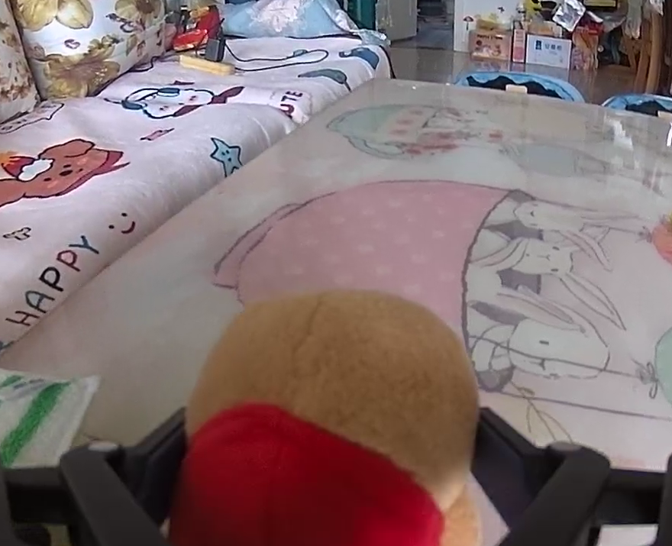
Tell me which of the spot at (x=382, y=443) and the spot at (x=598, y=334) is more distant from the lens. Given the spot at (x=382, y=443) and the spot at (x=598, y=334), the farther one from the lens is the spot at (x=598, y=334).
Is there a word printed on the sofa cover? Yes
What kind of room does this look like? A living room in a home
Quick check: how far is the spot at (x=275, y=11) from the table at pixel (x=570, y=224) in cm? The distance from the spot at (x=275, y=11) to the table at pixel (x=570, y=224) is 145.5 cm.
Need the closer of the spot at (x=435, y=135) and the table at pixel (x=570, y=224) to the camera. Of the spot at (x=435, y=135) and the table at pixel (x=570, y=224), the camera is closer to the table at pixel (x=570, y=224).
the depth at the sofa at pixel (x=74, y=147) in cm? The sofa at pixel (x=74, y=147) lies at roughly 88.8 cm from the camera.
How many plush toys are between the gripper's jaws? One
